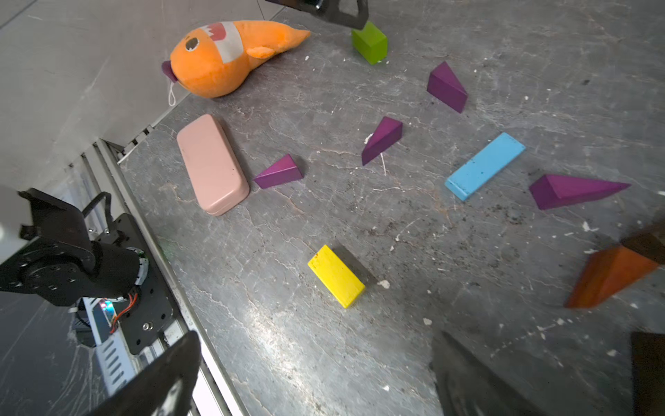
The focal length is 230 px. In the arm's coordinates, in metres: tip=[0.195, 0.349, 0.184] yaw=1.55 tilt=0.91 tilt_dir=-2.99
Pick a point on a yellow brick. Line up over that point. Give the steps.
Yellow brick: pixel (336, 276)
Going straight down, the gripper lands at: (357, 329)
Error right in the image: about -0.016 m
Error up in the image: about 0.047 m
Image right, in the arm's axes = (cos(yaw), sin(yaw)) = (cos(1.55), sin(1.55)) = (0.021, 1.000)
Image up, in the arm's axes = (-sin(yaw), cos(yaw)) = (-1.000, 0.021)
Move = error right * image right + error up * image up = -0.016 * (0.021, 1.000) + 0.047 * (-1.000, 0.021) = (-0.047, -0.015) m
Target = tip + move = (0.195, 0.349) + (-0.047, -0.015) = (0.148, 0.334) m
Length of the move = sqrt((-0.047)^2 + (-0.015)^2) = 0.049 m
Lined up to begin with (within 0.02 m)? 0.049 >= 0.02, so no
